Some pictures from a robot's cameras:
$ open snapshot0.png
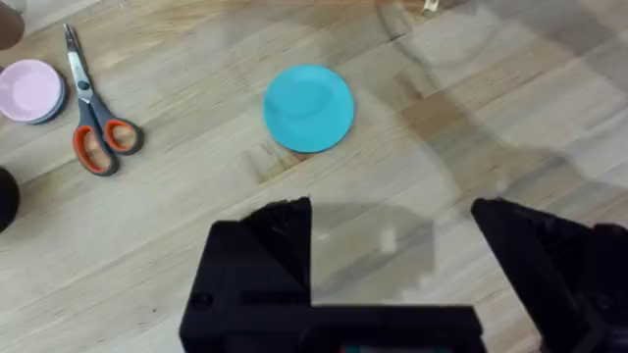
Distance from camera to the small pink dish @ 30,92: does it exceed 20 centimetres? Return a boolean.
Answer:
True
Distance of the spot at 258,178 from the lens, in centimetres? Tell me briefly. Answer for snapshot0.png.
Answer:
Estimated at 44.5 centimetres.
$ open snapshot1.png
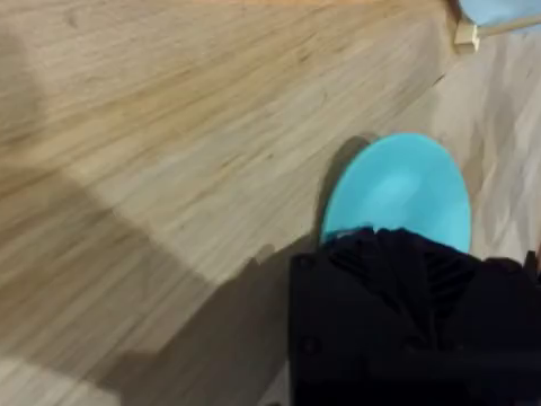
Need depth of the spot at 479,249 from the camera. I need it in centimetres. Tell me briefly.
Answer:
Around 42.4 centimetres.
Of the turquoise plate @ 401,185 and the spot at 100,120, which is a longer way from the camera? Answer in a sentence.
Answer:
The turquoise plate @ 401,185 is further away.
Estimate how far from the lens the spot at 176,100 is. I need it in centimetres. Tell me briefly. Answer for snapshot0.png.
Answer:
About 45.9 centimetres from the camera.
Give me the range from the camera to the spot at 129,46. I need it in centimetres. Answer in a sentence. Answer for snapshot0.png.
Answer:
The camera is 46.8 centimetres from the spot at 129,46.
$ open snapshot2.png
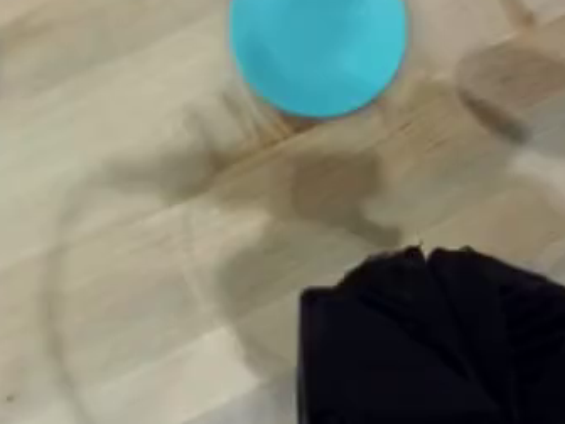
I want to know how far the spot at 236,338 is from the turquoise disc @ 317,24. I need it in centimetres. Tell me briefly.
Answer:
Around 21.1 centimetres, point to point.
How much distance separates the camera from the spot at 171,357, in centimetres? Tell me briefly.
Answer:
About 39.7 centimetres.
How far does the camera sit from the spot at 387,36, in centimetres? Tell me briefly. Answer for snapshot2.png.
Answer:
40.0 centimetres, roughly.
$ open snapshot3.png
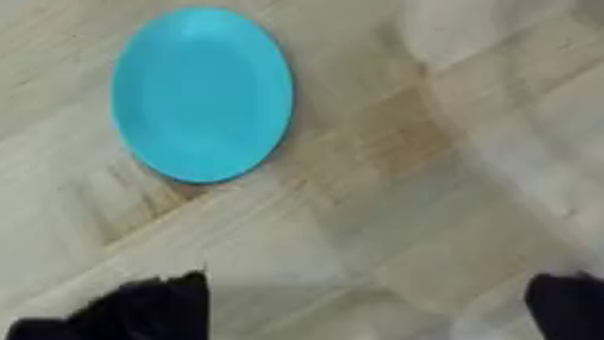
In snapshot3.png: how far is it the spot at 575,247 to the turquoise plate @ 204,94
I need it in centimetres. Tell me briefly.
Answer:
25.3 centimetres
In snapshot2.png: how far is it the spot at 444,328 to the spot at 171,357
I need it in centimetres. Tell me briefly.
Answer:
~27.1 centimetres
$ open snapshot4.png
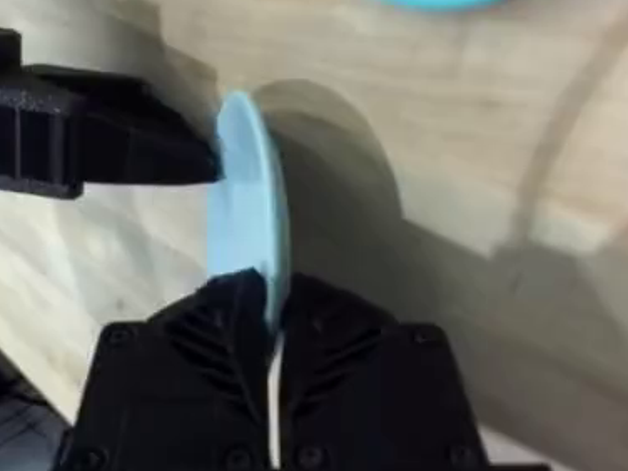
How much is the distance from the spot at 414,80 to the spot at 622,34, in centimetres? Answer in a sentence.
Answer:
It comes to 5.9 centimetres.
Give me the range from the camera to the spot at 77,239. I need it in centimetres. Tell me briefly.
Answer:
Somewhere near 38.6 centimetres.
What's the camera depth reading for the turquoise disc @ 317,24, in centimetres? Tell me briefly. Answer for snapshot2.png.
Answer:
40.0 centimetres, roughly.
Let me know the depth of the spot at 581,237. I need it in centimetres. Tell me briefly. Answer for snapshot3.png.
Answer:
47.4 centimetres from the camera.
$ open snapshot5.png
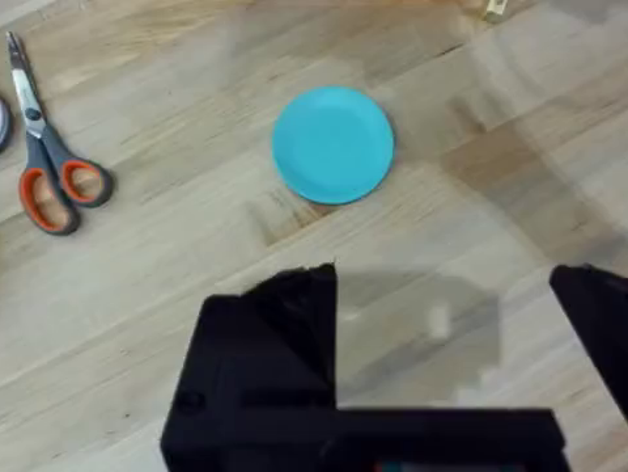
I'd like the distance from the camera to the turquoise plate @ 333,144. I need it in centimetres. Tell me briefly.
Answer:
45.6 centimetres from the camera.
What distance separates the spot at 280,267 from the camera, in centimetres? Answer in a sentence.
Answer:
The depth is 44.3 centimetres.
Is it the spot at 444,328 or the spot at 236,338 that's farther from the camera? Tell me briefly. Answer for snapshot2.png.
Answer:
the spot at 236,338
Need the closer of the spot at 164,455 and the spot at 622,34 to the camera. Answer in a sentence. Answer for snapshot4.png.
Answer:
The spot at 164,455 is closer to the camera.
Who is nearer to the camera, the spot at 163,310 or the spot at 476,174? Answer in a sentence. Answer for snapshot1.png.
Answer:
The nearer one is the spot at 163,310.
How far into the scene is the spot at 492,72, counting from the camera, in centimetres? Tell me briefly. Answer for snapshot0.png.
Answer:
About 46.9 centimetres from the camera.
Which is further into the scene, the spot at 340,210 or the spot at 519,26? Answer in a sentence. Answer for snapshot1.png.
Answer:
The spot at 519,26 is further.
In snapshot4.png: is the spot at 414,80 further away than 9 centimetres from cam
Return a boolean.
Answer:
True
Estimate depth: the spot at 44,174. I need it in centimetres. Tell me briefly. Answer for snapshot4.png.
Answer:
Somewhere near 21.8 centimetres.
